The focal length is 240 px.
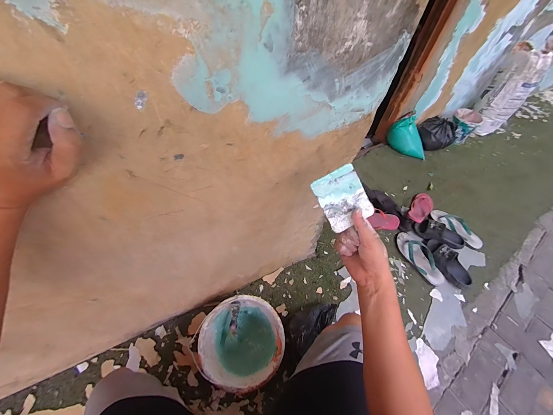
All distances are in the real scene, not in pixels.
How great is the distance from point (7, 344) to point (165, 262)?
0.396 metres

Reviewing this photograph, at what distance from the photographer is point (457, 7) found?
1.051m

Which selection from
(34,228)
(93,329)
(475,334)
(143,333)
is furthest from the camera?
(475,334)

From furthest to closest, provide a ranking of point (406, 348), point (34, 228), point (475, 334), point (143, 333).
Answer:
point (475, 334) > point (143, 333) > point (406, 348) > point (34, 228)

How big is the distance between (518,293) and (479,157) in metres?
0.874

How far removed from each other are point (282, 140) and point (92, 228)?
13.84 inches

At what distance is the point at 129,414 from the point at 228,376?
0.259 metres

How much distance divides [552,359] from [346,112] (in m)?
1.300

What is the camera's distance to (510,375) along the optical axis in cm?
87.8

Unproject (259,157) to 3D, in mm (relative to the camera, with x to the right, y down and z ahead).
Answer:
(-31, -91, 431)

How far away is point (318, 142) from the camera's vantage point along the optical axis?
473mm

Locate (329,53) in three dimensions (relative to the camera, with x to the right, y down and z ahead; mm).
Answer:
(75, -219, 335)

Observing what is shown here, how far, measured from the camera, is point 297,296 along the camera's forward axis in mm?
933

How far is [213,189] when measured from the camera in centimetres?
43.4

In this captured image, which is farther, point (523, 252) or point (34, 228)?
point (523, 252)

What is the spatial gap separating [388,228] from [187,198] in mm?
985

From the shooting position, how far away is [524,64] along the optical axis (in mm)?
1388

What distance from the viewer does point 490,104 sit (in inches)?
62.11

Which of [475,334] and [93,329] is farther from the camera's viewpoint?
[475,334]

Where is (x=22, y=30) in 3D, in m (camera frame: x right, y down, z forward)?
(-0.207, -0.144, 0.192)

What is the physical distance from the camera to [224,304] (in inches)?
29.95

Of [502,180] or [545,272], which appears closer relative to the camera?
[545,272]

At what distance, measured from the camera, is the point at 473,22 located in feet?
3.819
